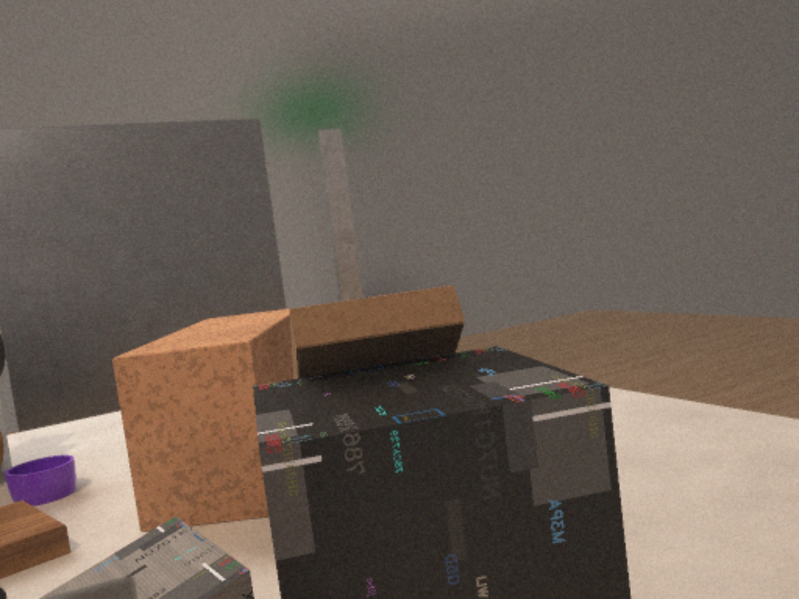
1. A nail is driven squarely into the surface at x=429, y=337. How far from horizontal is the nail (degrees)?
Approximately 52°
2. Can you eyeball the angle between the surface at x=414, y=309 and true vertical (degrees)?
Approximately 38°
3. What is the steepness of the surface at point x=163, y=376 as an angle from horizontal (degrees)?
Approximately 90°
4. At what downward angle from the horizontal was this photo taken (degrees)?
Approximately 5°
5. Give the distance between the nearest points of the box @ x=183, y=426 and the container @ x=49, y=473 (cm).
Approximately 7.2 cm
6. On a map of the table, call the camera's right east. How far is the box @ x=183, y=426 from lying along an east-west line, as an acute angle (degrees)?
Approximately 89°
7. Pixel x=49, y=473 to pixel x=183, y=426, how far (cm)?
Approximately 13.2 cm
